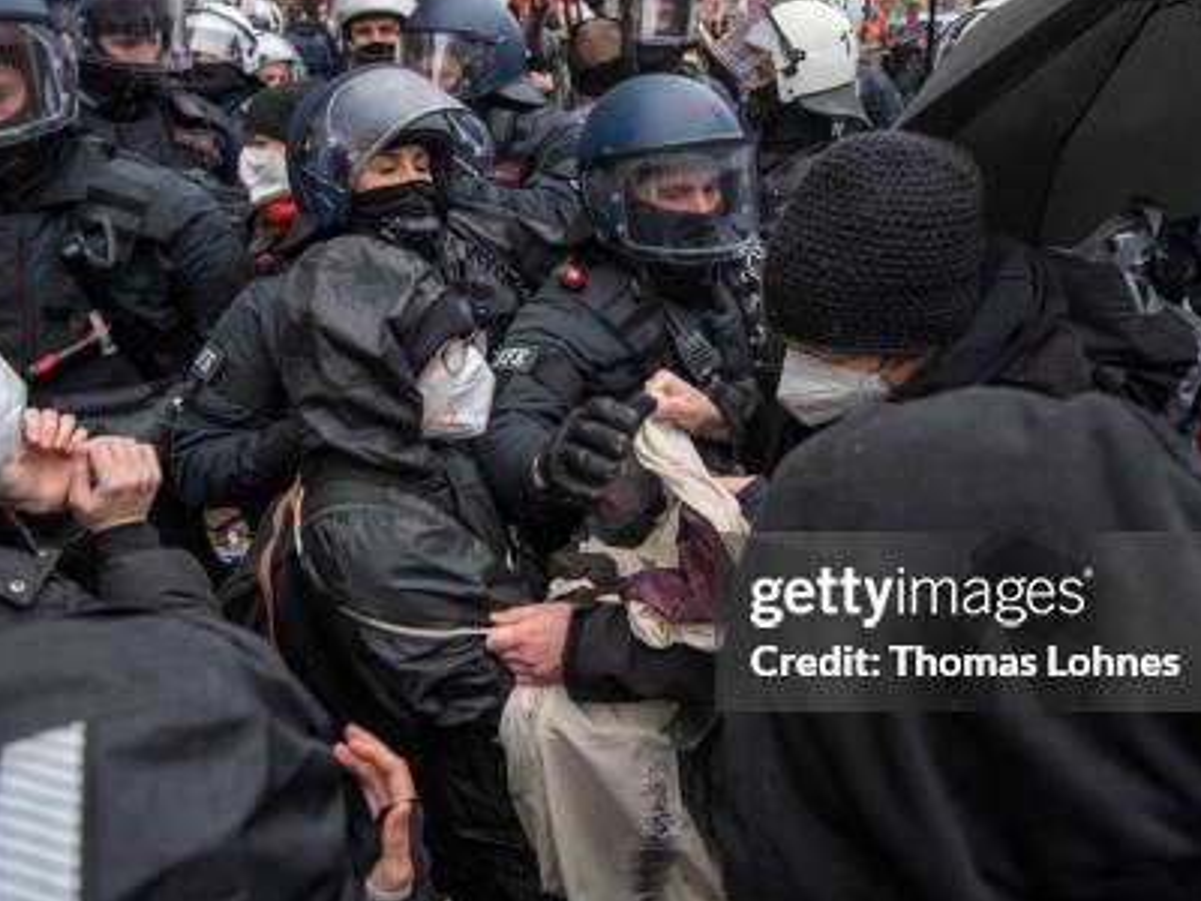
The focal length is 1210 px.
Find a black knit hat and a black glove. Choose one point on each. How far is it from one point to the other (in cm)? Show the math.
Black knit hat: pixel (878, 247), depth ≈ 111.2 cm
Black glove: pixel (592, 445), depth ≈ 126.7 cm
Difference across the image ≈ 31.7 cm
Depth difference = 126.7 − 111.2 = 15.5 cm
Straight-line distance = √(difference across the image² + depth difference²) = √(31.7² + 15.5²) = 35.3 cm
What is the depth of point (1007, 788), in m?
0.698
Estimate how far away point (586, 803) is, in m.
1.096
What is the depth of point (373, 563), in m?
1.229
